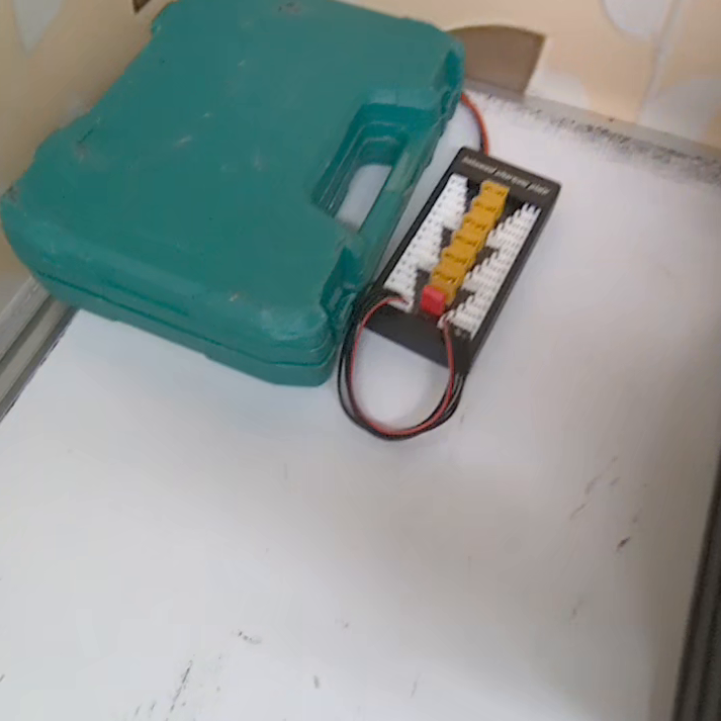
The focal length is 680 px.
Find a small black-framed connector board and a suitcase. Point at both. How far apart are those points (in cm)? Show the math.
Small black-framed connector board: pixel (472, 239), depth ≈ 37.6 cm
Suitcase: pixel (169, 209), depth ≈ 34.3 cm
Difference across the image ≈ 16.0 cm
Depth difference = 37.6 - 34.3 = 3.3 cm
Distance = √(difference across the image² + depth difference²) = √(16.0² + 3.3²) = 16.3 cm
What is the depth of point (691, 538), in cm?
32.4
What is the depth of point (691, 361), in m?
0.369
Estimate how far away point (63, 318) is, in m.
0.384
